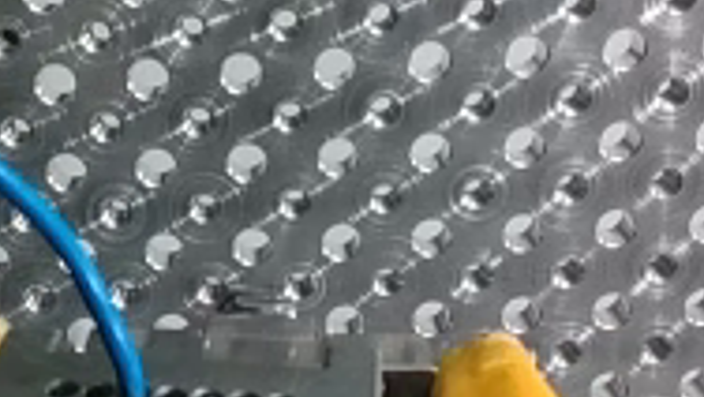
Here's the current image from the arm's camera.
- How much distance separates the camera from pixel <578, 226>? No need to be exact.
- ~26 cm
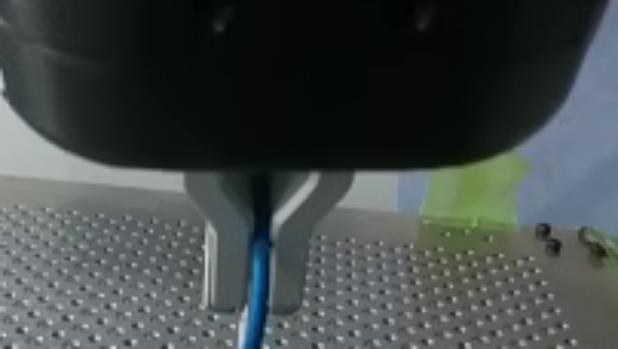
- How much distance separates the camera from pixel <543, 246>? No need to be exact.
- ~68 cm
